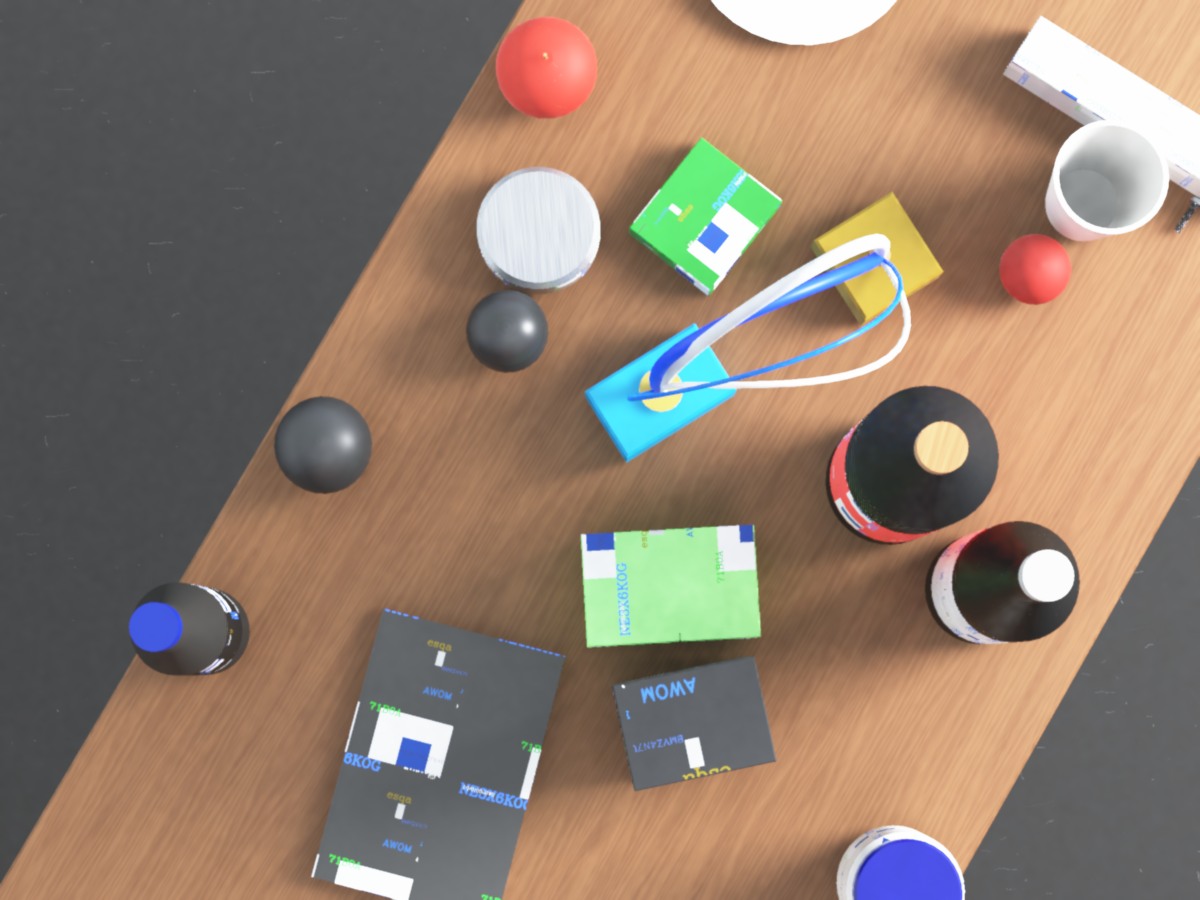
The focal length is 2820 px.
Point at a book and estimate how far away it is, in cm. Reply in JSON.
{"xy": [438, 763], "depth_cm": 193.5}
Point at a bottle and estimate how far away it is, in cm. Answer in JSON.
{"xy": [912, 466], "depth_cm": 167.9}
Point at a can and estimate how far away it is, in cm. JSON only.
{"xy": [538, 230], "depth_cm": 194.0}
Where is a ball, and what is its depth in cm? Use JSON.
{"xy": [323, 445], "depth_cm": 189.7}
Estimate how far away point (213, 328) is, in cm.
271.4
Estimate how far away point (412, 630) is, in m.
1.942
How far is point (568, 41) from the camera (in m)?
1.925
